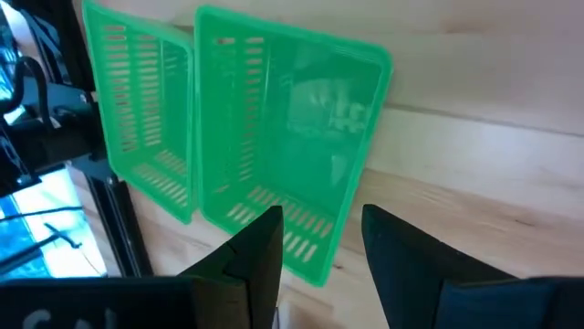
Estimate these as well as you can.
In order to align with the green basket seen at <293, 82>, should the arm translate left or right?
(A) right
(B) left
B
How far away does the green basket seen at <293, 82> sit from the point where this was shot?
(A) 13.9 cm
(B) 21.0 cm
B
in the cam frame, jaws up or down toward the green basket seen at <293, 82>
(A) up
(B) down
A
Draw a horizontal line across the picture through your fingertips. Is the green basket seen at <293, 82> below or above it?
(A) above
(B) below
A
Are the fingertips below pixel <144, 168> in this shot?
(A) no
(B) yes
B
